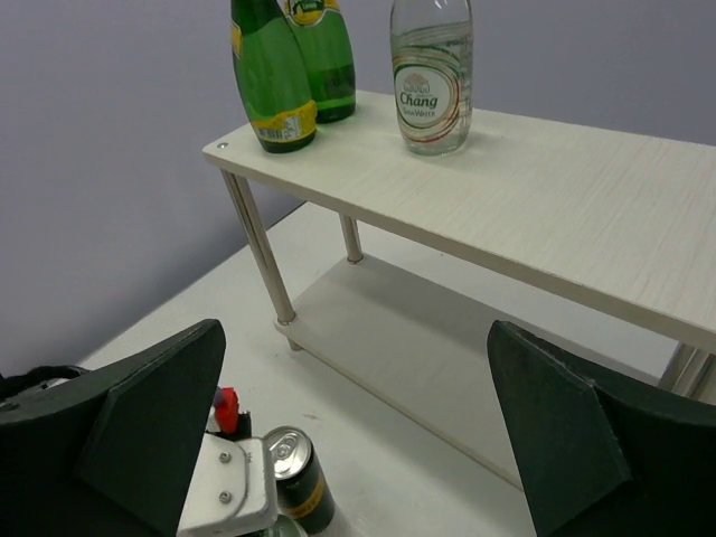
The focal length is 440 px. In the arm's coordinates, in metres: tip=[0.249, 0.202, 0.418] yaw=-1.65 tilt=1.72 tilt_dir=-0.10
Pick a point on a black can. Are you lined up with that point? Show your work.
Black can: pixel (307, 502)
Where the gripper would land if lowered straight down: (381, 446)
Error right in the image ~ -0.100 m
Error up in the image ~ 0.079 m (as if seen from straight overhead; perspective puts the point's pixel below the landing spot)
Image right, in the arm's axes = (cos(yaw), sin(yaw)) = (cos(-1.65), sin(-1.65)) = (-0.079, -0.997)
Image up, in the arm's axes = (-sin(yaw), cos(yaw)) = (0.997, -0.079)
Move = error right * image right + error up * image up = -0.100 * (-0.079, -0.997) + 0.079 * (0.997, -0.079) = (0.087, 0.093) m
Goal = tip + move = (0.249, 0.202) + (0.087, 0.093) = (0.336, 0.295) m
Length of the move = sqrt(0.087**2 + 0.093**2) = 0.127 m
Lined up (within 0.02 m)? 0.127 >= 0.02, so no
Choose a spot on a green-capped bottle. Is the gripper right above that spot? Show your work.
Green-capped bottle: pixel (270, 67)
Where the gripper would land if lowered straight down: (381, 446)
Error right in the image ~ -0.076 m
Error up in the image ~ 0.307 m
Image right, in the arm's axes = (cos(yaw), sin(yaw)) = (cos(-1.65), sin(-1.65)) = (-0.079, -0.997)
Image up, in the arm's axes = (-sin(yaw), cos(yaw)) = (0.997, -0.079)
Move = error right * image right + error up * image up = -0.076 * (-0.079, -0.997) + 0.307 * (0.997, -0.079) = (0.312, 0.052) m
Goal = tip + move = (0.249, 0.202) + (0.312, 0.052) = (0.561, 0.254) m
Length of the move = sqrt(0.312**2 + 0.052**2) = 0.316 m
Lined up (within 0.02 m)? 0.316 >= 0.02, so no
